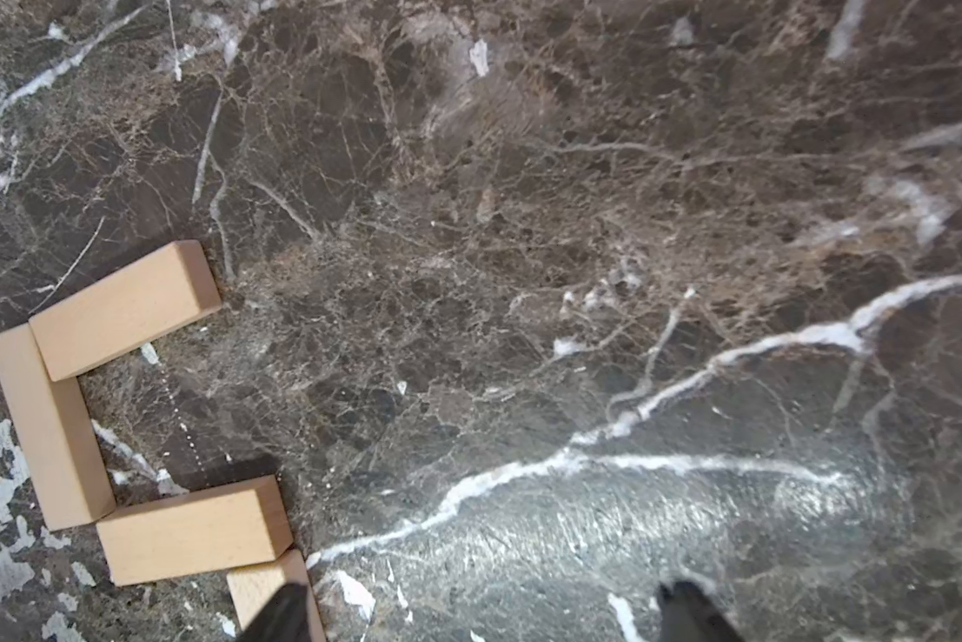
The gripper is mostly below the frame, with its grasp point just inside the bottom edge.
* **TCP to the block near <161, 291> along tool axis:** 6 in
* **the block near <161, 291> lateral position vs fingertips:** left: 5 in
